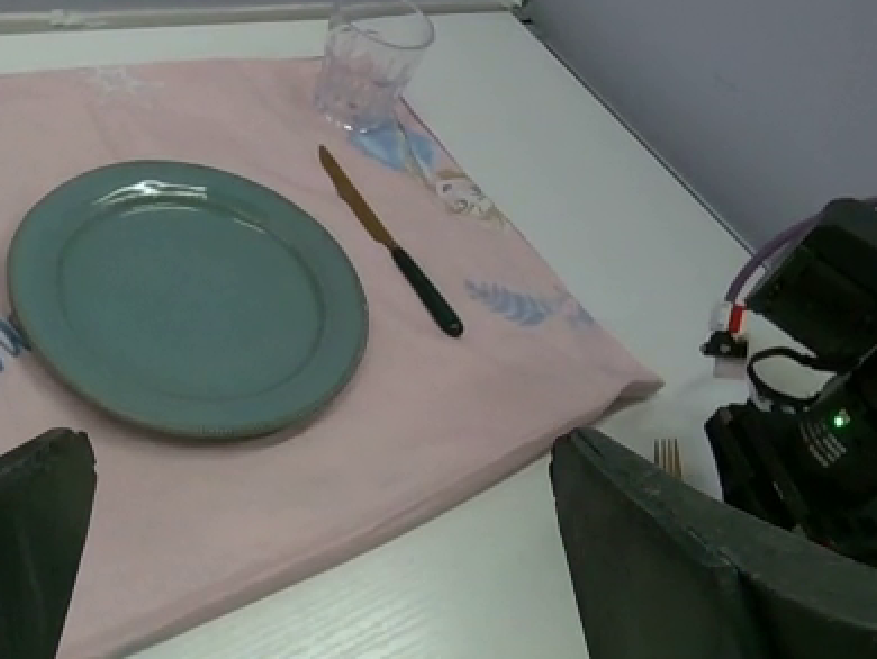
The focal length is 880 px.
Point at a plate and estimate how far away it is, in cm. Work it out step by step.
Location: (178, 291)
Endpoints: (15, 243), (358, 357)
Size in the image = sqrt((358 - 15)^2 + (357 - 243)^2) = 361 px
Physical size: about 21.6 cm
Distance from the camera = focal length * physical size / size in the image = 880 * 21.6 / 361 = 52.7 cm
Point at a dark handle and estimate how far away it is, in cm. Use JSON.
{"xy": [437, 307], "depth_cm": 61.3}
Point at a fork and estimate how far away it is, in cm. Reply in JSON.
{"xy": [673, 448], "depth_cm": 61.4}
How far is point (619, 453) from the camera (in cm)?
12.6
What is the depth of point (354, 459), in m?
0.514
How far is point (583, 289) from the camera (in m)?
0.697
